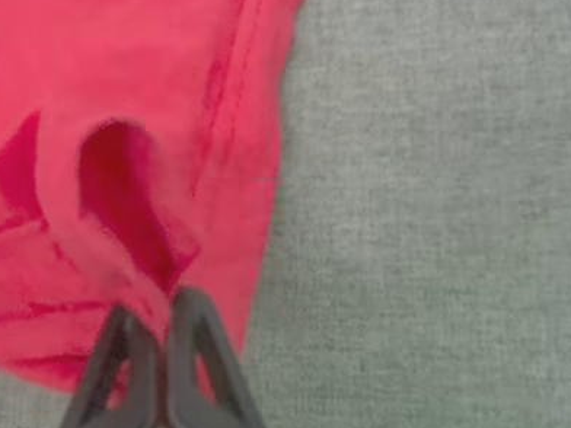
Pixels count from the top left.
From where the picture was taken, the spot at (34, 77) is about 17 cm away.
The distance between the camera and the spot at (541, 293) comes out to 16 cm.
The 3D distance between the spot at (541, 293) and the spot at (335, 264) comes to 4 cm.
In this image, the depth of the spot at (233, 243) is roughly 16 cm.
